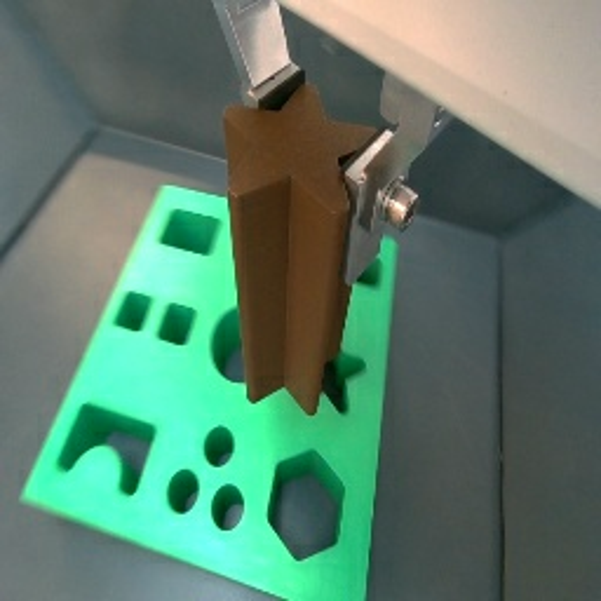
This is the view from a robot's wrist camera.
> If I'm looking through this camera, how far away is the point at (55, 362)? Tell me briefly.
334 mm from the camera.
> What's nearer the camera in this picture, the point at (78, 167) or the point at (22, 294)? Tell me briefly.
The point at (22, 294), I think.
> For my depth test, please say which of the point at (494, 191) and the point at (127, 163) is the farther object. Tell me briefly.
The point at (127, 163), by depth.
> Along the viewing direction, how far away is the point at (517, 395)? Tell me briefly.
308 mm from the camera.
